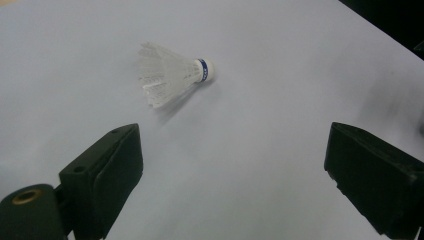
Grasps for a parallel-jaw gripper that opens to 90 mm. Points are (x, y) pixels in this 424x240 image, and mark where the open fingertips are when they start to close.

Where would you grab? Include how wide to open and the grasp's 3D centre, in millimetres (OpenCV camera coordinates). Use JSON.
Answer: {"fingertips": [[172, 114], [177, 51]], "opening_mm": 78, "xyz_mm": [-38, -41, 223]}

